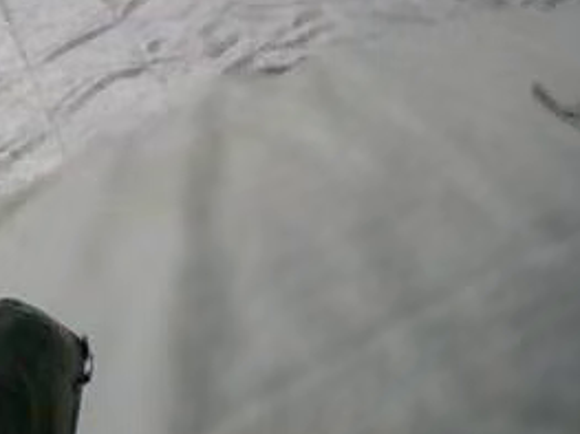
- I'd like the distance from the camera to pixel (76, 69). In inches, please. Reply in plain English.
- From where the picture was taken, pixel (76, 69) is about 30.4 in away.
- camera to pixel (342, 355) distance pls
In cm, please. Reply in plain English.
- In camera coordinates, pixel (342, 355) has a depth of 23.3 cm.
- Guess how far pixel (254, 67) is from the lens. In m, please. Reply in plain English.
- The camera sees pixel (254, 67) at a depth of 0.789 m.
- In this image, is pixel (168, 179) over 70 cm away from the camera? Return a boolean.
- False
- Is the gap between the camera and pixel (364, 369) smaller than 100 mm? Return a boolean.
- False
